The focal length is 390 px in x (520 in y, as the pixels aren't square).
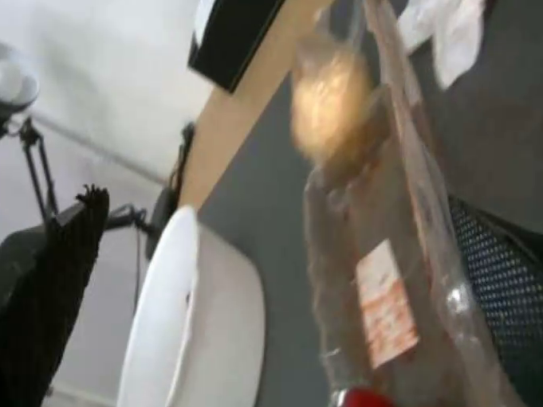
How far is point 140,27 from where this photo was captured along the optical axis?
0.84 metres

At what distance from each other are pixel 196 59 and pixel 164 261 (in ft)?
1.10

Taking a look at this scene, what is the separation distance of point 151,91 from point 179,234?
56.4cm

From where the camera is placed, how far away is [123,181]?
1.10 m

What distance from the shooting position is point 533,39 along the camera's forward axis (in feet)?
0.76

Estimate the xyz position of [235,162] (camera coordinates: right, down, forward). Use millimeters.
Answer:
(-59, -51, 619)

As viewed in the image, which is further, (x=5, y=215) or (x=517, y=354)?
(x=5, y=215)

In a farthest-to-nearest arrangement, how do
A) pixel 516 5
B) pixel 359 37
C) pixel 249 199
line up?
1. pixel 249 199
2. pixel 359 37
3. pixel 516 5

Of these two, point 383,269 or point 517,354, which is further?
point 383,269

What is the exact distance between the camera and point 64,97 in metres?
0.96

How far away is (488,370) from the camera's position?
20.0 cm

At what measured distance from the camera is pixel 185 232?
470mm

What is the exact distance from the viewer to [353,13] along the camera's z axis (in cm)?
41.0

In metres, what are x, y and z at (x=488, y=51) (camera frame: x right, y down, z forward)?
(0.136, -0.072, 0.255)

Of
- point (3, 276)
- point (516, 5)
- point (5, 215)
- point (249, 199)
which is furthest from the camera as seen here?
point (5, 215)

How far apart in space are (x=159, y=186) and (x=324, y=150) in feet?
2.95

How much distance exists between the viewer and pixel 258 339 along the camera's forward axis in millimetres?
383

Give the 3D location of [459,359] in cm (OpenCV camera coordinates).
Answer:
(10.1, 6.4, 21.8)

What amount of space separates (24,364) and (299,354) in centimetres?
27.6

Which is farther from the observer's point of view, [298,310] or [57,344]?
[298,310]

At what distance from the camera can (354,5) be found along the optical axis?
1.353 ft

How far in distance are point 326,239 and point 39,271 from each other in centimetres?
25.8

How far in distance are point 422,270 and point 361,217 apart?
0.07m
